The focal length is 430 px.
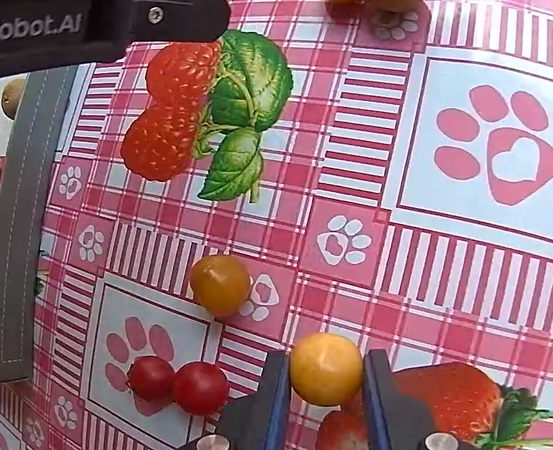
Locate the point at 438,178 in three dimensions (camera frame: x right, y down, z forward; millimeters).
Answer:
(57, -17, 143)

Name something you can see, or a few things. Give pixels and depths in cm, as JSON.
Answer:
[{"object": "yellow tomato", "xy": [219, 285], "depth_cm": 15.1}]

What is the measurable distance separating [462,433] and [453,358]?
1.09 inches

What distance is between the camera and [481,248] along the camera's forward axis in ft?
0.433

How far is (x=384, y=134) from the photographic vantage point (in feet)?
0.506

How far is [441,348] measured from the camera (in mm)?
132

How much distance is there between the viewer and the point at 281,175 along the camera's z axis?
16.8 cm

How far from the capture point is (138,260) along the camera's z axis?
0.190 m

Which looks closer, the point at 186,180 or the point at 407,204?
the point at 407,204

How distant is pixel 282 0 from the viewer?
0.600ft

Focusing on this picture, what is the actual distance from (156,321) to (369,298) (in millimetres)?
95

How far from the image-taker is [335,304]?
0.151 metres

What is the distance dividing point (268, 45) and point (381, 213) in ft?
0.306

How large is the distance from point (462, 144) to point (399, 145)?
24mm

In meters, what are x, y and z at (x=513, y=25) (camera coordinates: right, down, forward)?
(0.092, -0.083, 0.138)

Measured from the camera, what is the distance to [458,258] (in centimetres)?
13.5

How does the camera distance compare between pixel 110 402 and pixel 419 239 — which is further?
pixel 110 402

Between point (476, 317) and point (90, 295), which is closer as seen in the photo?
point (476, 317)
